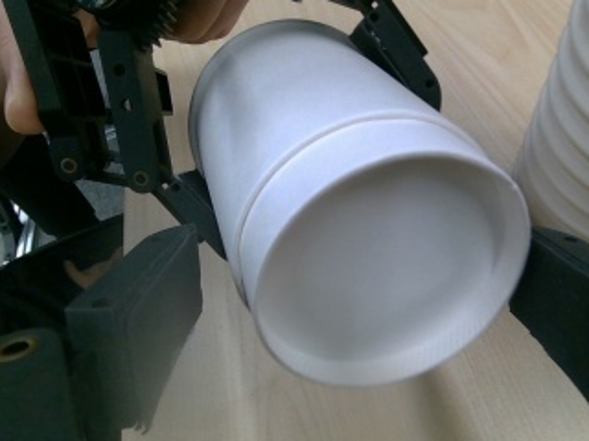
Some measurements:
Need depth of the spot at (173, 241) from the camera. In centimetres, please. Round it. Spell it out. eight centimetres
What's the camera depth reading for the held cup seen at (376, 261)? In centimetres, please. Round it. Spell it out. eight centimetres
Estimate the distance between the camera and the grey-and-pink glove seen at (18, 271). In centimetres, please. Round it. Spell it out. not in the image
